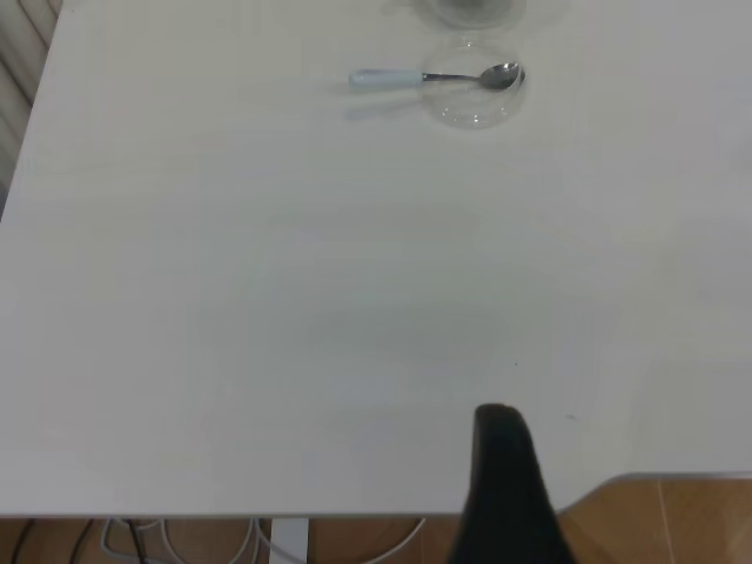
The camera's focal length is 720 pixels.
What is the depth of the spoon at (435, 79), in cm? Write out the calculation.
True span ≈ 14.1 cm
Edge pixels: (350, 83), (524, 75)
Span in pixels = sqrt((524 - 350)^2 + (83 - 75)^2) = 174 px
Depth = focal length * true span / span in pixels = 720 * 14.1 / 174 = 58.3 cm
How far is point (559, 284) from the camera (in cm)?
50.6
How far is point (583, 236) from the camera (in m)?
0.522
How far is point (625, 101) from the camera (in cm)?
57.3
